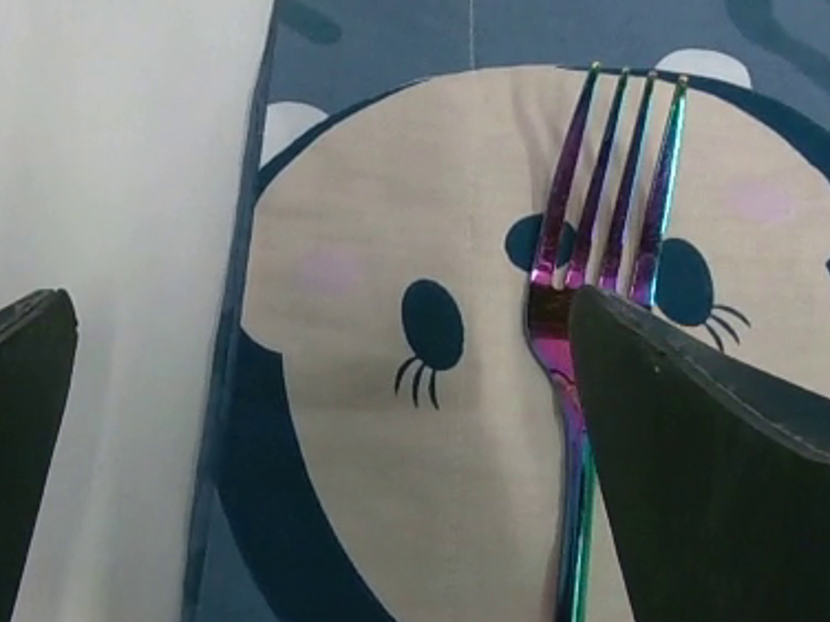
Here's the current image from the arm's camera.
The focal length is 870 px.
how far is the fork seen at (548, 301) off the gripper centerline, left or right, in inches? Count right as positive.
+2.0

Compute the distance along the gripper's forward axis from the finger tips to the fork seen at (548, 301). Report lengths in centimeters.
2.2

